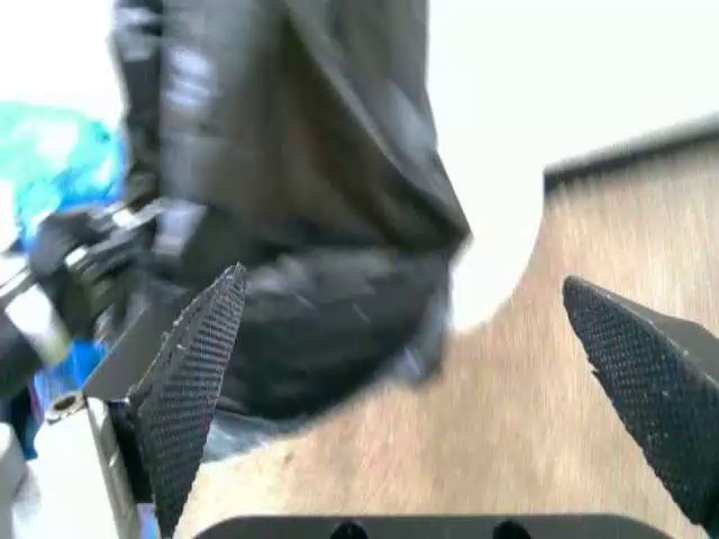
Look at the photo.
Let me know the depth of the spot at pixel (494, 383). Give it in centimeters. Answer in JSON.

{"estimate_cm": 55.0}

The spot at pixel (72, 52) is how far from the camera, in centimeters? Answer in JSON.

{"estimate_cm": 62.3}

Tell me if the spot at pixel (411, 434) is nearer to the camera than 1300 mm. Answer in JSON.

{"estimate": true}

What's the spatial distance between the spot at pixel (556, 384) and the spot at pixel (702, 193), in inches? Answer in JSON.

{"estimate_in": 10.7}

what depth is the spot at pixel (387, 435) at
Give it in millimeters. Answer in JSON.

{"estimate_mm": 564}

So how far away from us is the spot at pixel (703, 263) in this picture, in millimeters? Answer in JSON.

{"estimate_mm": 540}

